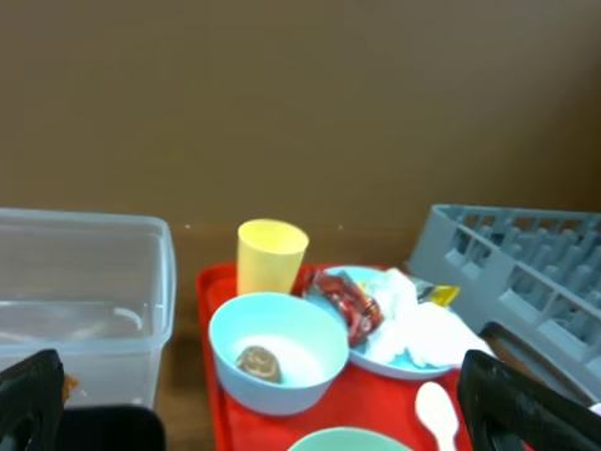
Query: Tell me whether the jaws would still fall short of the white spoon once pushed 100 mm along their axis. True or false?
Result: true
Query: left or right of the gripper, the white spoon?
Result: right
Query: How big a vertical shift, in the gripper's frame, aims the gripper at the white spoon? Roughly is fine.
Result: 219 mm down
